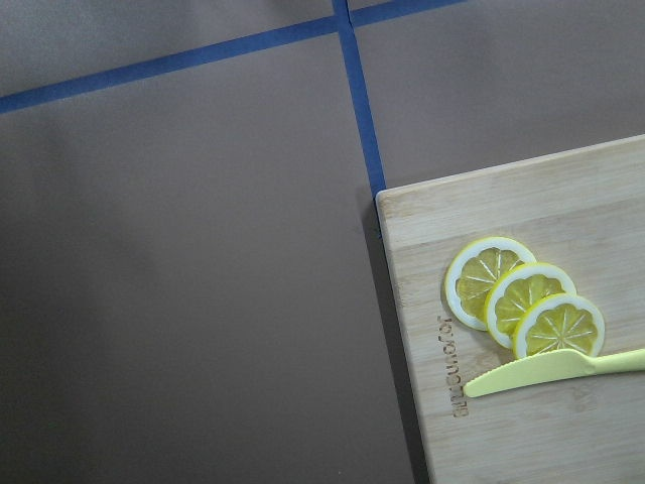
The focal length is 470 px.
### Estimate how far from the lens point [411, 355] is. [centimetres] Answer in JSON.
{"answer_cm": 31.2}

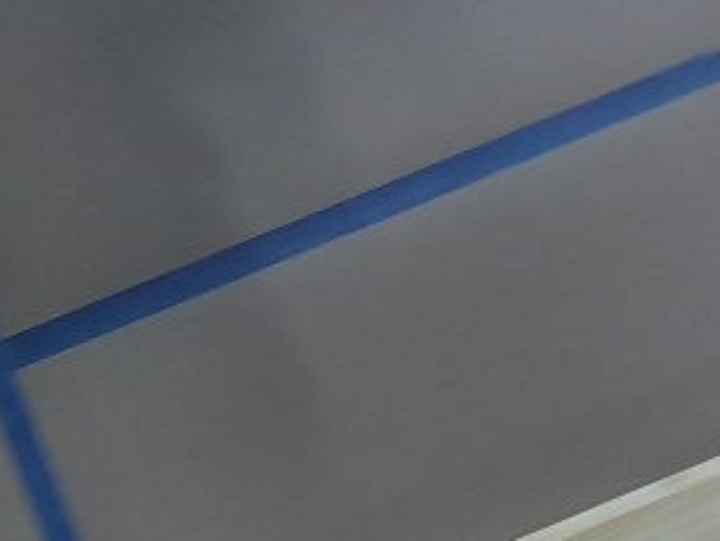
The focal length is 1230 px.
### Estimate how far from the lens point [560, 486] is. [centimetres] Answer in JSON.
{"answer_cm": 38.0}

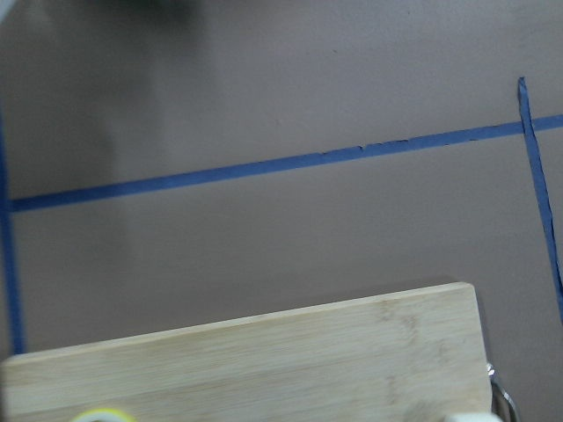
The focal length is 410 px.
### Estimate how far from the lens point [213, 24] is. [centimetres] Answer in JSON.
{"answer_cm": 28.8}

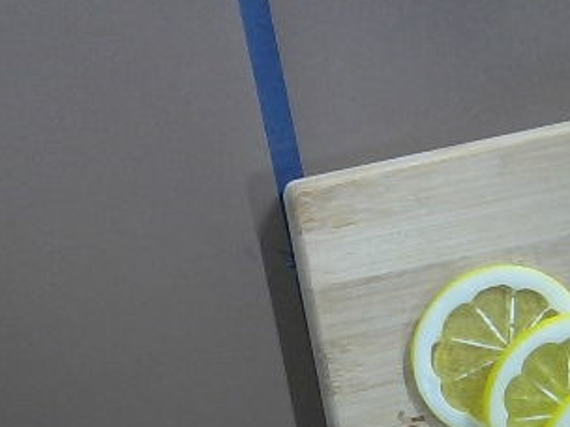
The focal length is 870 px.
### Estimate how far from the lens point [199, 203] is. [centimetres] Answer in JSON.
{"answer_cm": 31.3}

